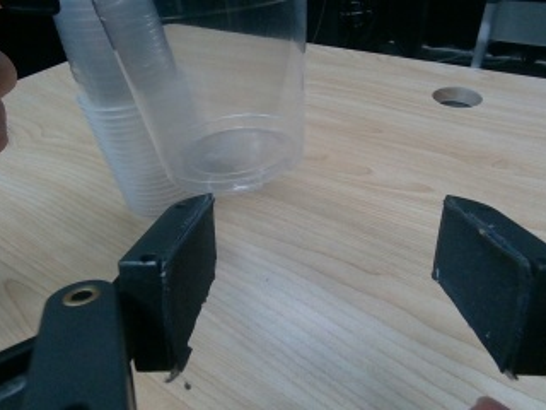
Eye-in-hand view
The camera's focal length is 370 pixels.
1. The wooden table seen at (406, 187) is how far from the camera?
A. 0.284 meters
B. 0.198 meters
A
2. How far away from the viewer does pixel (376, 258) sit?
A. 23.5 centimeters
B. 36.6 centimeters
A
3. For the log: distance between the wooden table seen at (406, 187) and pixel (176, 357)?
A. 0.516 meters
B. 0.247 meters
B
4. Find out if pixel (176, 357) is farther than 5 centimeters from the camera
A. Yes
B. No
A
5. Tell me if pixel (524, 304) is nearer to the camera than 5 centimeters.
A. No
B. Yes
A
